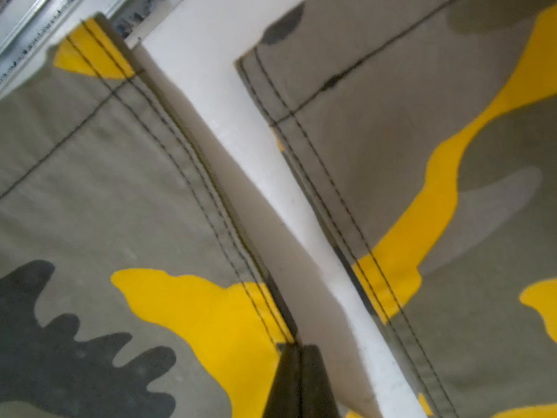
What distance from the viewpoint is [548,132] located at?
0.078m

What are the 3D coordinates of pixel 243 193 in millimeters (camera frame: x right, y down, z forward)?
(-12, -5, 103)

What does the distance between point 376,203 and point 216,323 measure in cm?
7.9

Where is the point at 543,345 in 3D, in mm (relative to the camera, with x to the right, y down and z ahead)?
(104, 50, 102)

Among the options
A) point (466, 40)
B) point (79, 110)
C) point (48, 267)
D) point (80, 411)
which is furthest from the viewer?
point (80, 411)

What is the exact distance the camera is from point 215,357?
0.125 m

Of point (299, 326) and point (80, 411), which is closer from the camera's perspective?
point (299, 326)

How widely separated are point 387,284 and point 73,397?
0.149 m

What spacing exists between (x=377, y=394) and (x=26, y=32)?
0.235m

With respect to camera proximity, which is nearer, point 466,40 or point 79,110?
point 466,40

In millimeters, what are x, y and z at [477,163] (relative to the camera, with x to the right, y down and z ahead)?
(65, -14, 85)

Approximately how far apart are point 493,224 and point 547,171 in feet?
0.071

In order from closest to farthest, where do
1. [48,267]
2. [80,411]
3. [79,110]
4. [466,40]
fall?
[466,40], [79,110], [48,267], [80,411]

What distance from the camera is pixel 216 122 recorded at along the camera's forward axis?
96mm

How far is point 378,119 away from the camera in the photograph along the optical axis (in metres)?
0.086

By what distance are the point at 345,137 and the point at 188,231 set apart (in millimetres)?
65

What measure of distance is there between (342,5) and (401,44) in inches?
0.79

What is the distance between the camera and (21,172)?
10.6cm

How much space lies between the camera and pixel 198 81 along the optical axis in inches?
3.64

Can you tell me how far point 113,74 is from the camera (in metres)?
0.093

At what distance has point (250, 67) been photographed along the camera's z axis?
0.085 metres

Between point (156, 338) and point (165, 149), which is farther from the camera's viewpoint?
point (156, 338)

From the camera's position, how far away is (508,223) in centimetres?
9.0
